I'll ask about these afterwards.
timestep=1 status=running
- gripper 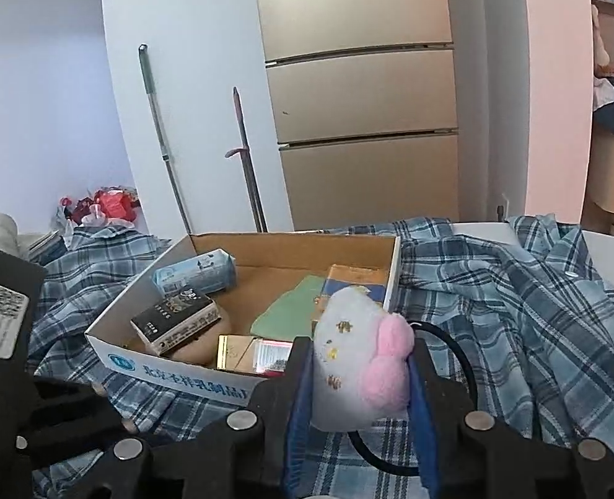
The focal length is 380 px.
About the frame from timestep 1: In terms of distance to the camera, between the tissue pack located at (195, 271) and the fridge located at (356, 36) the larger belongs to the fridge.
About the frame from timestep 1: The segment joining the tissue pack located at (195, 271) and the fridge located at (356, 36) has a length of 33 in.
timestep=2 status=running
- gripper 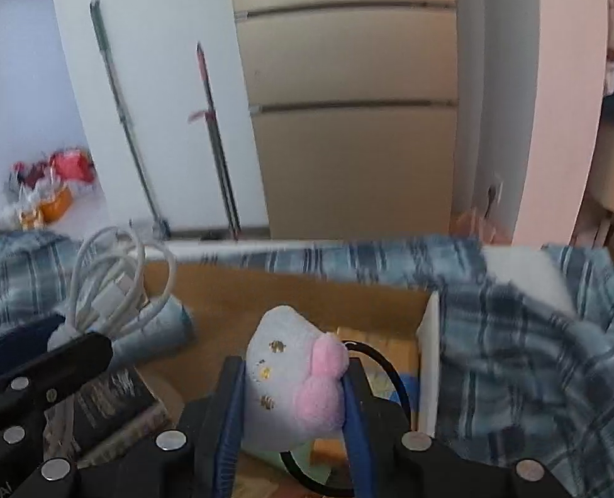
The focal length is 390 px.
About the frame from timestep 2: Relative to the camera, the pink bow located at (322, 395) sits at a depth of 4 in.
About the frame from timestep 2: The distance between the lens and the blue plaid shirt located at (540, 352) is 8 in.
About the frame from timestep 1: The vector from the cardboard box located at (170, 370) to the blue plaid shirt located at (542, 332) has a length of 10 in.
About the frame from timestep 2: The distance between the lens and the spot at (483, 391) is 8 in.
